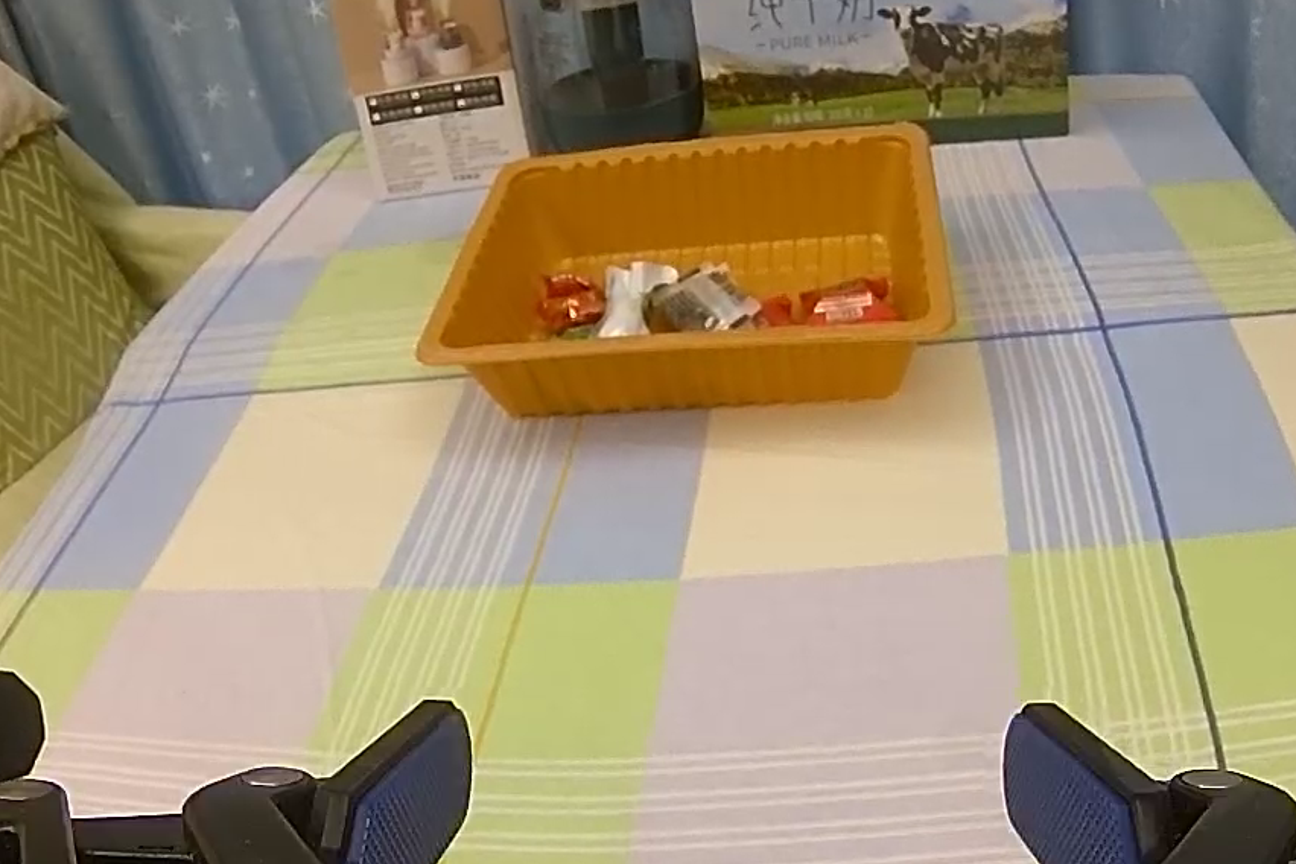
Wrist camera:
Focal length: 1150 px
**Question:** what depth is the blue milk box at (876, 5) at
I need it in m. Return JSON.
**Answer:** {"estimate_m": 0.779}

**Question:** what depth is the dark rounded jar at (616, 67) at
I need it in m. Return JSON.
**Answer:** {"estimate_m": 0.835}

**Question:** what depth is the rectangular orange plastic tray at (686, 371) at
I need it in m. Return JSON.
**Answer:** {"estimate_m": 0.581}

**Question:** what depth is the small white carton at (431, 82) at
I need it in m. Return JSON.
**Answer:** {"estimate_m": 0.828}

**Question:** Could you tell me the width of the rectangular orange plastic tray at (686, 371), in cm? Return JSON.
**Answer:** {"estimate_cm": 27.7}

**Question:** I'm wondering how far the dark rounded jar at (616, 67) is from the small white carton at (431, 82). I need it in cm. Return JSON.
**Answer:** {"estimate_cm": 14.4}

